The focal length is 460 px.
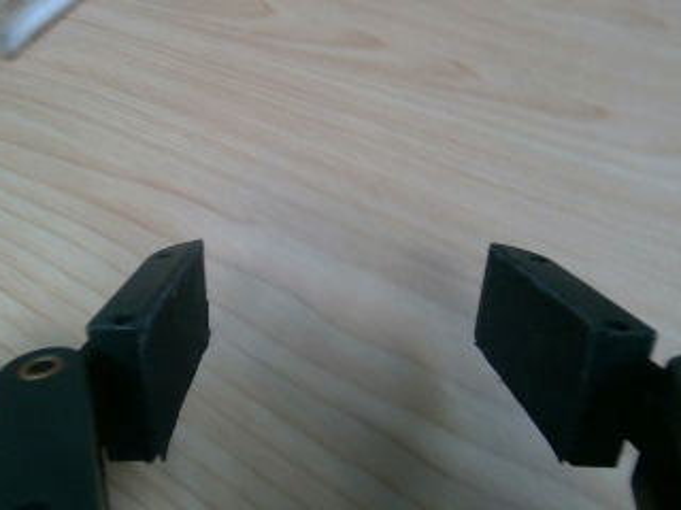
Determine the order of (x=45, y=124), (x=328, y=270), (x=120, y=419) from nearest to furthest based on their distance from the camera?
(x=120, y=419) → (x=328, y=270) → (x=45, y=124)

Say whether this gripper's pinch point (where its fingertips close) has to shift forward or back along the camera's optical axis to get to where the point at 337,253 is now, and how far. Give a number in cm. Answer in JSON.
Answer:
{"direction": "forward", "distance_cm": 2.7}

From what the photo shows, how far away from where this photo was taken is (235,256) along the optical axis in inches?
5.40

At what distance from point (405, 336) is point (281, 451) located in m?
0.04

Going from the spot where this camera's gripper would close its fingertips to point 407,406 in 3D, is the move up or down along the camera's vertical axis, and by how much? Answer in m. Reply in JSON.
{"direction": "down", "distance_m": 0.032}

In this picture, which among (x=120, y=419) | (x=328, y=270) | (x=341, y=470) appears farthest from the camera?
(x=328, y=270)

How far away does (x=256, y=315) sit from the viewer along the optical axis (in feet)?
0.42

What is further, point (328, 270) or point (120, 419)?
point (328, 270)

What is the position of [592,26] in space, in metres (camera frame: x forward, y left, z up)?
(0.194, -0.100, 0.092)

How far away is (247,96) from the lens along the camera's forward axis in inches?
6.61

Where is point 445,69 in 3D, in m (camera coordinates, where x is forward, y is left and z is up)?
(0.179, -0.039, 0.071)

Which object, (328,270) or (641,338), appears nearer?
(641,338)

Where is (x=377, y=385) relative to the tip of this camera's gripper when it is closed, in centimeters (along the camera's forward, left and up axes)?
(0.9, -1.1, -2.8)

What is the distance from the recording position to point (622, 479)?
0.11 metres

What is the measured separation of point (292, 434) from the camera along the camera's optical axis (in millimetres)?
115

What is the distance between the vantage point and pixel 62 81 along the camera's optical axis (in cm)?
16.8

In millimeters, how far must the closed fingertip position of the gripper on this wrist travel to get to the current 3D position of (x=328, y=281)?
22

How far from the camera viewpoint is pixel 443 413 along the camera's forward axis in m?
0.12

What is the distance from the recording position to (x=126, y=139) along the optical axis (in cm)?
15.6

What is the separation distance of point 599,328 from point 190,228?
0.365 feet

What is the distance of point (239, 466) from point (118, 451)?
0.05m

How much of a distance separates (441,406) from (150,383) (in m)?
0.08

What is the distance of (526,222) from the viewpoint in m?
0.15

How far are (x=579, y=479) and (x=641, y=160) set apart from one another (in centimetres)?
10.6

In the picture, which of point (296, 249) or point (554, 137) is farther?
point (554, 137)

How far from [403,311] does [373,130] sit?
0.07 metres

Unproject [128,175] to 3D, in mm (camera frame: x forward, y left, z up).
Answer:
(149, 71, 27)
